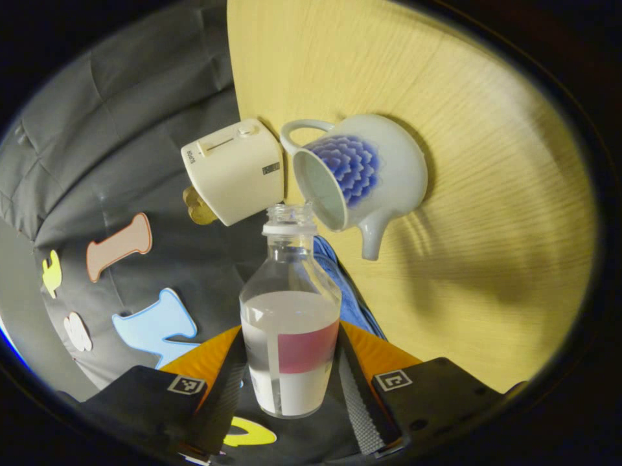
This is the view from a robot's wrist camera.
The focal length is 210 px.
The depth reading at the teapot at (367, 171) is 10cm.
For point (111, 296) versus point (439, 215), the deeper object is point (111, 296).
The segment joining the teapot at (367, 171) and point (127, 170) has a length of 78cm.
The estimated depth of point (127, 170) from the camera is 47cm.
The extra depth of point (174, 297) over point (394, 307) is 17cm.
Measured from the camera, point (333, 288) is 11cm away.
